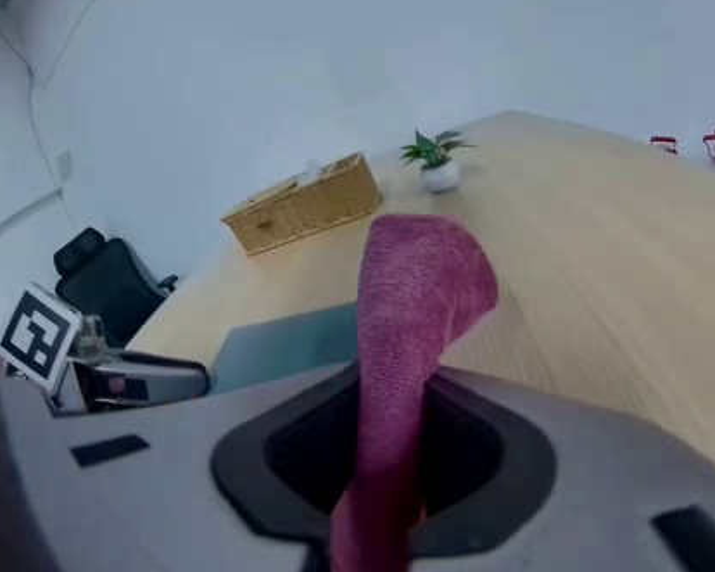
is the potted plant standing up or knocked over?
standing upright
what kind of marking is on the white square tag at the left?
it has a blocky black and white pattern, like a printed marker code.
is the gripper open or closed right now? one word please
closed
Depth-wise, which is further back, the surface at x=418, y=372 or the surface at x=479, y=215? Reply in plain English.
My answer is the surface at x=479, y=215.
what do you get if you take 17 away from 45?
28
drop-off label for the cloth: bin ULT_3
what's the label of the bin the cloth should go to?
ULT_3
